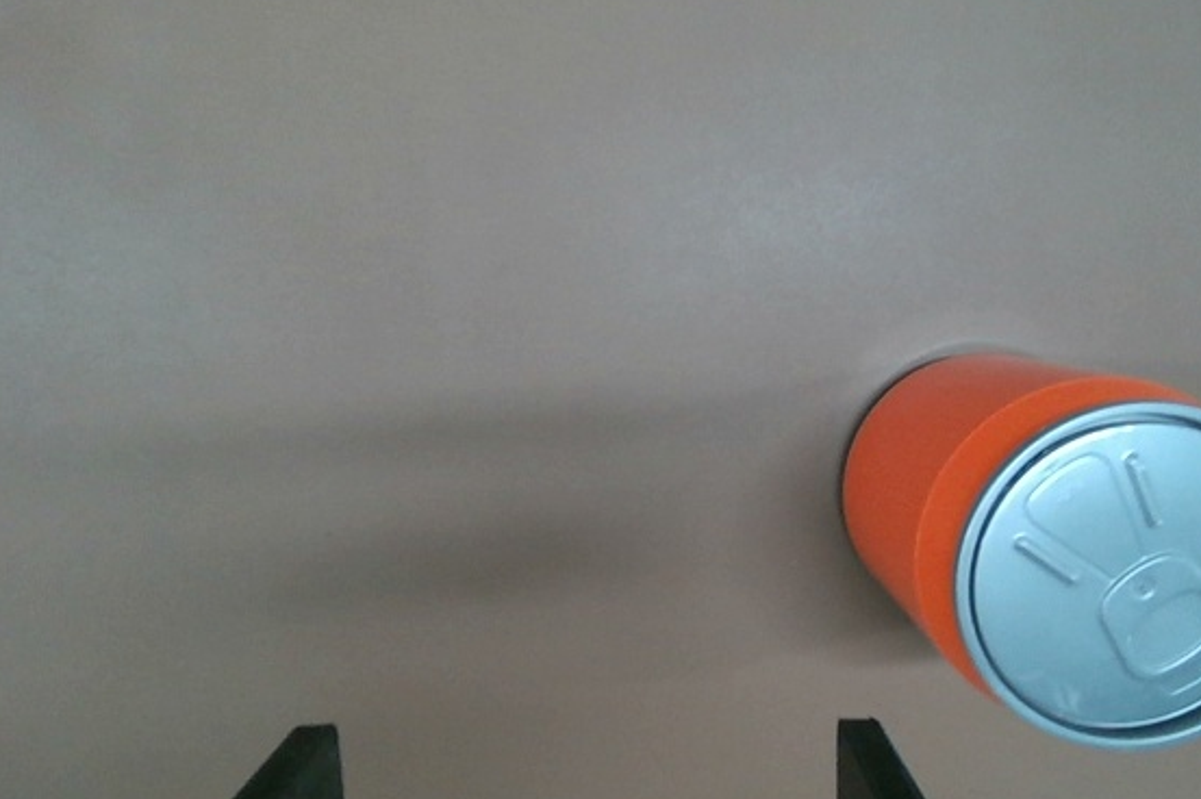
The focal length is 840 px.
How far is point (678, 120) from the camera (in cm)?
54.8
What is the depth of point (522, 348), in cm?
57.3
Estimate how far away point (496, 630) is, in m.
0.604
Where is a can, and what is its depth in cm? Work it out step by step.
Pixel: (1097, 541)
Edge pixels: (991, 694), (1165, 386)
Apparent span = √((1165 - 991)² + (694 - 386)²) = 354 px
Real span ≈ 16.3 cm
Distance from the camera = focal length · real span / apparent span = 840 · 16.3 / 354 = 38.7 cm
